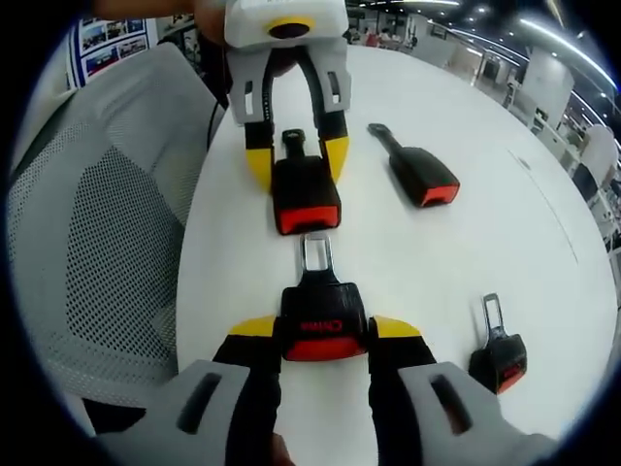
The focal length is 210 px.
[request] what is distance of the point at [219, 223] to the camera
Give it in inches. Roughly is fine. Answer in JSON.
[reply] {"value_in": 7}
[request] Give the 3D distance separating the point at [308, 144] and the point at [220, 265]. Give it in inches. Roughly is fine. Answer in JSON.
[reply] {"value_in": 7}
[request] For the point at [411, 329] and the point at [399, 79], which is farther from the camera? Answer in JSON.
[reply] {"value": "point at [399, 79]"}
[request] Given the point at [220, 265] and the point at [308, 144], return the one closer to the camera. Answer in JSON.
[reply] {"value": "point at [220, 265]"}
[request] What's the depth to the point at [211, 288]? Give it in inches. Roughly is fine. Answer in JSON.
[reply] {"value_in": 6}
